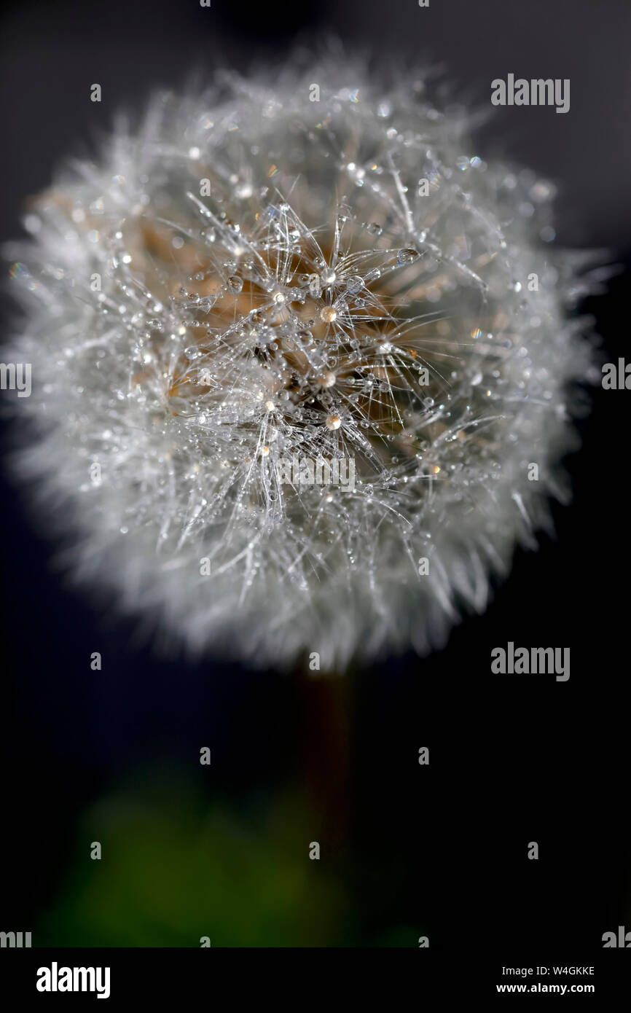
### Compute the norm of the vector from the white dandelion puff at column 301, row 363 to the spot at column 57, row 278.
~21 mm

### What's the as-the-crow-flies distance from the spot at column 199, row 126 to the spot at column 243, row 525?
~30 mm

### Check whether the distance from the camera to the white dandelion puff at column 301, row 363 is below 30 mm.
no

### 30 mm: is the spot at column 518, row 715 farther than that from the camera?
yes

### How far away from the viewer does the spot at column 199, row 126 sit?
~53 mm

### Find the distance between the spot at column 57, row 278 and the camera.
~55 mm

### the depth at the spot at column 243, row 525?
~53 mm

